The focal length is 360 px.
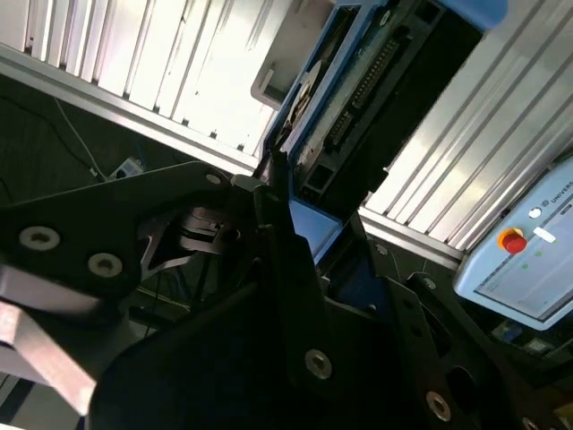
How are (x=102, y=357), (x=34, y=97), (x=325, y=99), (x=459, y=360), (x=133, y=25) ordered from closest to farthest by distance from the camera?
(x=102, y=357) < (x=459, y=360) < (x=325, y=99) < (x=133, y=25) < (x=34, y=97)

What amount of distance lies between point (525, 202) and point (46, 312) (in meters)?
0.580

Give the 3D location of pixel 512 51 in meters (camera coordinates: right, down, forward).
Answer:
(0.278, -0.197, 0.428)

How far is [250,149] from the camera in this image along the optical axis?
0.490m

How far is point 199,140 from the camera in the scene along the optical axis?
482 mm

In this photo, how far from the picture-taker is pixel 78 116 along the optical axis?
1291 mm

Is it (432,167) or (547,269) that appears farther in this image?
(547,269)

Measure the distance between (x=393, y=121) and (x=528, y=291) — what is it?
623 millimetres

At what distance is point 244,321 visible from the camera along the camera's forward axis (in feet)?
0.245

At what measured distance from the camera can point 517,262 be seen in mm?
549

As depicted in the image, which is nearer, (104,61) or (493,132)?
(104,61)

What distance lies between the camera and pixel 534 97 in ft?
1.491

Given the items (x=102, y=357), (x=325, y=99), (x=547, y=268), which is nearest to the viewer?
(x=102, y=357)

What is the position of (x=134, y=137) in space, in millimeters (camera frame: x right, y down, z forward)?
(-564, -285, 1330)

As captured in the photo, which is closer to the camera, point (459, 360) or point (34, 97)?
point (459, 360)

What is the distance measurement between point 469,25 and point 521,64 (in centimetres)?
44.2

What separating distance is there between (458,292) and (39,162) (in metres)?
1.515

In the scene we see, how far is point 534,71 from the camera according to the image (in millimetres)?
439

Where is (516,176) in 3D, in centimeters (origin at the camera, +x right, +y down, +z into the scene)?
(33.6, -5.3, 51.1)

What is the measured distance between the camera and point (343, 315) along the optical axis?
0.088 metres

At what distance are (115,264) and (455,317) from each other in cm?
9.3

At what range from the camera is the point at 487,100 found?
1.501ft

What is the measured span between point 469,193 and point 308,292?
522 mm
